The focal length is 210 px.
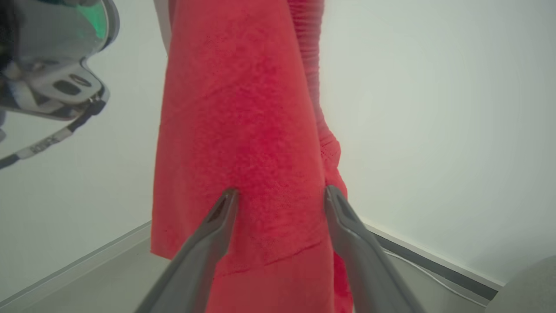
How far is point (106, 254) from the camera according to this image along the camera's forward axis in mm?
698

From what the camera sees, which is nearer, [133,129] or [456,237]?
[456,237]

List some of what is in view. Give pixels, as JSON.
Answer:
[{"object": "red drape", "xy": [243, 108]}]

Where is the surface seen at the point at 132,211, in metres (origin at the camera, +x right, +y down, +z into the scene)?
(-0.495, 0.135, 0.729)

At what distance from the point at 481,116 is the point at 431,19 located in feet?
0.745

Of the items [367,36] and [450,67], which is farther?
[367,36]

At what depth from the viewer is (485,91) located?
0.410m

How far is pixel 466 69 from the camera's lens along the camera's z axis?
16.42 inches

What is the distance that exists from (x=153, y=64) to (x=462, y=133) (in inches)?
32.05

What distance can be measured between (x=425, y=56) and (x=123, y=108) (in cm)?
76.9

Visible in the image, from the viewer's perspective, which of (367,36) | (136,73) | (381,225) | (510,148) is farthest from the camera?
(381,225)

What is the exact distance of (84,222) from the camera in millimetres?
614

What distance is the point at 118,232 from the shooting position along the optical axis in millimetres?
715

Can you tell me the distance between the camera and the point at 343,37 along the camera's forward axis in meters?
0.557

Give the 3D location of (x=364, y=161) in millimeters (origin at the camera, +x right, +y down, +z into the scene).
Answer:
(273, -33, 660)

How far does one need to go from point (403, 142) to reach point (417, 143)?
33 millimetres

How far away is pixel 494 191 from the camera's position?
0.461 meters

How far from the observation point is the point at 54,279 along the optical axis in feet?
1.901
